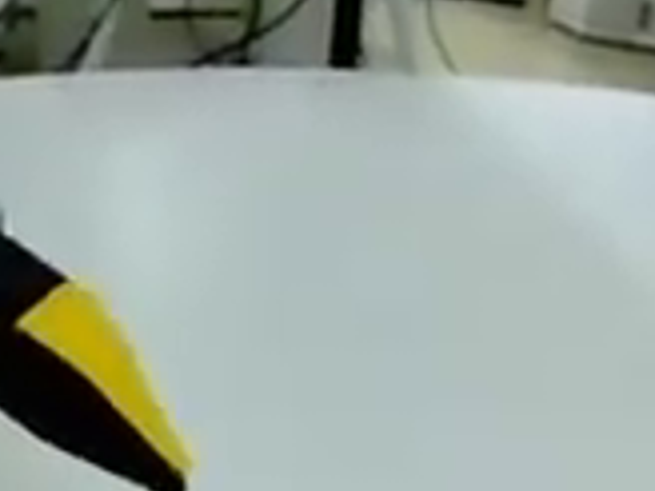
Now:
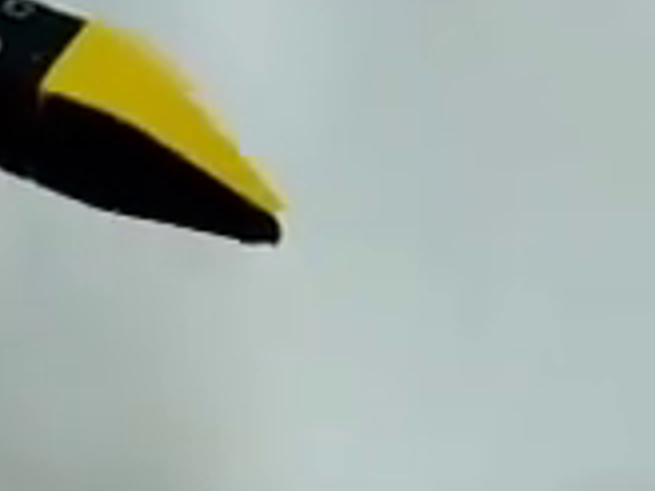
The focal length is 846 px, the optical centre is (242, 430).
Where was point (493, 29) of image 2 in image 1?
[402, 253]
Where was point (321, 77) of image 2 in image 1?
[248, 291]
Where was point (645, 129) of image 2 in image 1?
[533, 344]
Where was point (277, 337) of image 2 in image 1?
out of view
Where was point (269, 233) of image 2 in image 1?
moved
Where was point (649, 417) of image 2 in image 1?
out of view
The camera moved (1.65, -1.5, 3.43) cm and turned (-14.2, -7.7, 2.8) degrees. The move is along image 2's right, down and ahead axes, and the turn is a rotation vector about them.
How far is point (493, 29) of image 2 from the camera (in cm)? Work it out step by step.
Match in image 1: (402, 253)
Lens distortion: too large to triangulate
Depth ≈ 37.3 cm
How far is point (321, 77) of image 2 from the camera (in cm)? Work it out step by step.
Match in image 1: (248, 291)
Lens distortion: too large to triangulate
Depth ≈ 35.2 cm
